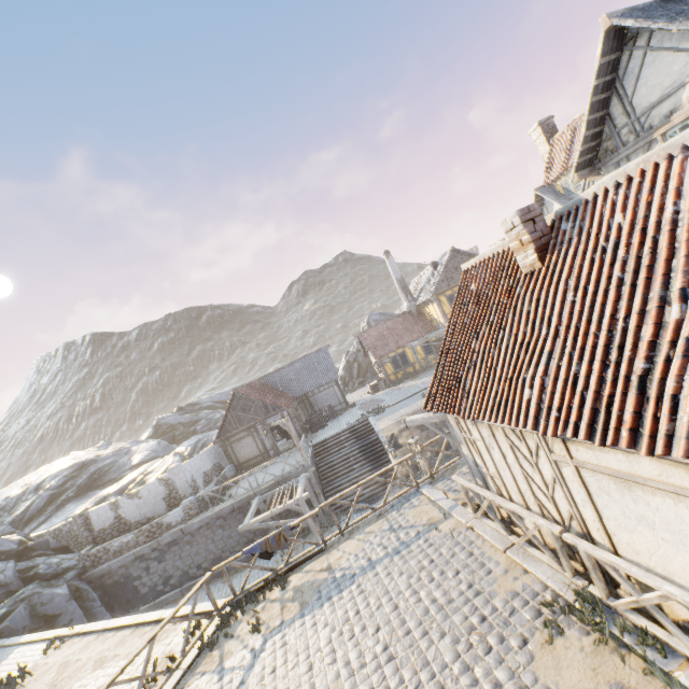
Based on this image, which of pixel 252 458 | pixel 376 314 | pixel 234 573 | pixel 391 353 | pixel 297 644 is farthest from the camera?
pixel 376 314

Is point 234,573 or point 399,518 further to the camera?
point 234,573

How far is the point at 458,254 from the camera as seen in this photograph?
29.6m

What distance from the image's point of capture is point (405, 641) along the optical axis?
21.0ft

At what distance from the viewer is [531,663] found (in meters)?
5.11

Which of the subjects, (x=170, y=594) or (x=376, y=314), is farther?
(x=376, y=314)

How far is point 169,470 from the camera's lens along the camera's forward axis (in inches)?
822

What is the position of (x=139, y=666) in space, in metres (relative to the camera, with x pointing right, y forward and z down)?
(-5.51, 9.26, 8.66)

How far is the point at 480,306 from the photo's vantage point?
8.36 m

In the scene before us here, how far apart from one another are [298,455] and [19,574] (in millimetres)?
15665

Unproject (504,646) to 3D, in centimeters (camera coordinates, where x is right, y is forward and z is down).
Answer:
(256, 552, 483)

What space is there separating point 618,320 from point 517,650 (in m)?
5.25

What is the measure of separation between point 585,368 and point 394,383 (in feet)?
86.6

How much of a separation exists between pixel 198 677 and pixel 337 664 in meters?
3.80

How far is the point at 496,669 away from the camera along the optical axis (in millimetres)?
5254

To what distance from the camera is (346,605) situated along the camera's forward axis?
26.1 feet

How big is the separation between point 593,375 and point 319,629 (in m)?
7.69

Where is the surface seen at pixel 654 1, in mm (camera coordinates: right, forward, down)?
(8037, 8945, -8903)

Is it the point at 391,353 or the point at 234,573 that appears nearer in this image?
the point at 234,573

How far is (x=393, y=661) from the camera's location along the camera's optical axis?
6.13m

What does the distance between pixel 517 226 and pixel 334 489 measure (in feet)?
61.5

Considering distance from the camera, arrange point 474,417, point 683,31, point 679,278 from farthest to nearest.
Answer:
point 683,31 → point 474,417 → point 679,278

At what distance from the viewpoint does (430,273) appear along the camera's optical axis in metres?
33.1
